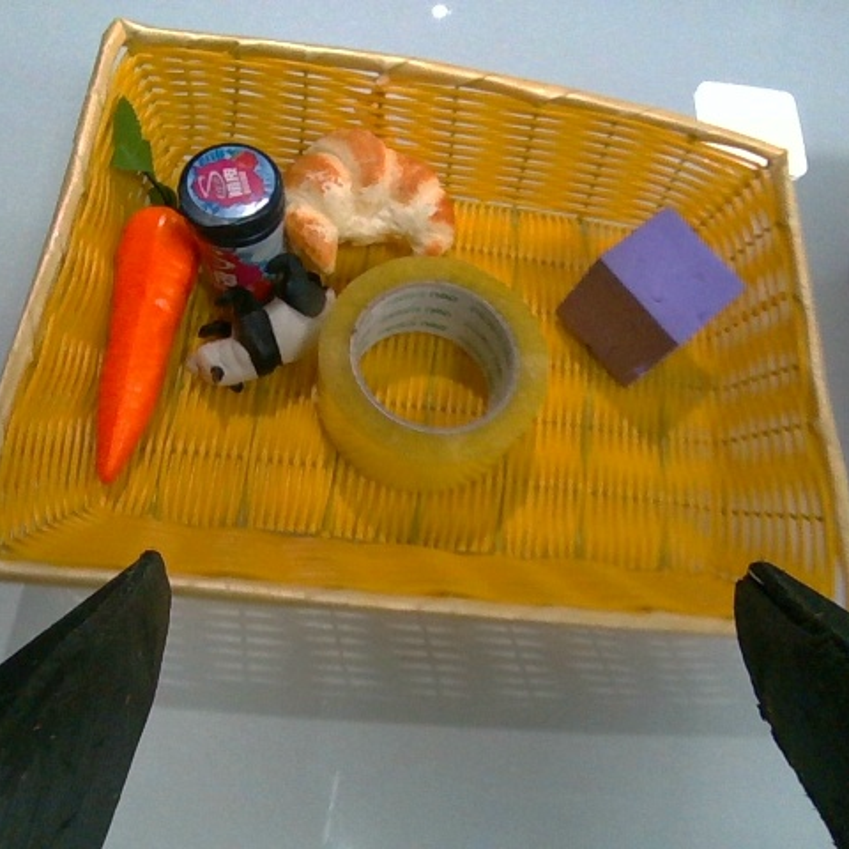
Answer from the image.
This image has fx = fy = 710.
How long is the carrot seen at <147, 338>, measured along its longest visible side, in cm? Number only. 12.4
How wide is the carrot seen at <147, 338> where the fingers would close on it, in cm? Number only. 3.0
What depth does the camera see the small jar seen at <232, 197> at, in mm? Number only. 307
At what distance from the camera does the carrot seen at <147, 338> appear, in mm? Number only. 336
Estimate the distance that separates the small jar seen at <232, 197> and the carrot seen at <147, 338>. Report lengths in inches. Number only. 3.1
